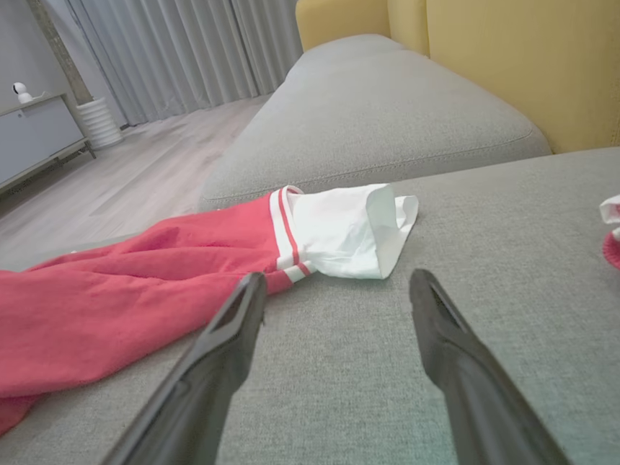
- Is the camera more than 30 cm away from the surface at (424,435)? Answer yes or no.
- no
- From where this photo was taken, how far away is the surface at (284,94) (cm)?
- about 103.1 cm
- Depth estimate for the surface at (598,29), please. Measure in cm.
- about 39.6 cm
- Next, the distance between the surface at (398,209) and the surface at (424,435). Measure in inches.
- about 6.7 in
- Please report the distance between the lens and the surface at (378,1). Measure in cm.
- about 225.4 cm
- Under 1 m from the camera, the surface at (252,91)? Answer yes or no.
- no
